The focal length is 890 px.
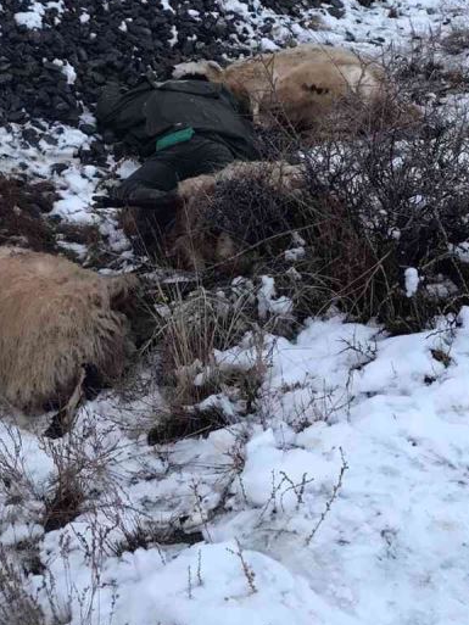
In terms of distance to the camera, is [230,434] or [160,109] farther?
[160,109]

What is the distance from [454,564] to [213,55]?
14.9 ft

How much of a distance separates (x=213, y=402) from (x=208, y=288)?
2.61ft

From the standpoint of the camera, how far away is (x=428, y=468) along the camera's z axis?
108 inches

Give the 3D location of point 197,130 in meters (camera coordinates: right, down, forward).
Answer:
(-0.20, -0.98, 4.75)

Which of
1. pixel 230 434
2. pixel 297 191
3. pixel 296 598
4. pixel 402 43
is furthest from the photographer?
pixel 402 43

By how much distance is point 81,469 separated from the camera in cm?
296

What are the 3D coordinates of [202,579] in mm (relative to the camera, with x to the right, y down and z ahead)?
(-86, 697, 2451)

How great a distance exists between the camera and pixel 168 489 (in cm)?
293

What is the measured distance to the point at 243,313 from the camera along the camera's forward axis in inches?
142

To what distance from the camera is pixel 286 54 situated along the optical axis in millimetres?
5597

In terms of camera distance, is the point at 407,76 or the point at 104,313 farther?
the point at 407,76

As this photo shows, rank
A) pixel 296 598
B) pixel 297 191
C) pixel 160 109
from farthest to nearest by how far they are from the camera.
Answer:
pixel 160 109, pixel 297 191, pixel 296 598

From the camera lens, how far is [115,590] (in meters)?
2.54

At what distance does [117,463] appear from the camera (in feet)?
10.0

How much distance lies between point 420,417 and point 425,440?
11 centimetres

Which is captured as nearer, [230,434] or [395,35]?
[230,434]

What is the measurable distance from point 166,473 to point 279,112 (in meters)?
2.76

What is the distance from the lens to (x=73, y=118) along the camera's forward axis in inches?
202

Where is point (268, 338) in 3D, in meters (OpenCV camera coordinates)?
(0.13, 0.09, 3.49)

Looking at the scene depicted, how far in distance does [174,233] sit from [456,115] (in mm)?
1844

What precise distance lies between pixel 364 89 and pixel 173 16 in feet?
5.77

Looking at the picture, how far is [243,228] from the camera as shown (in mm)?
3936
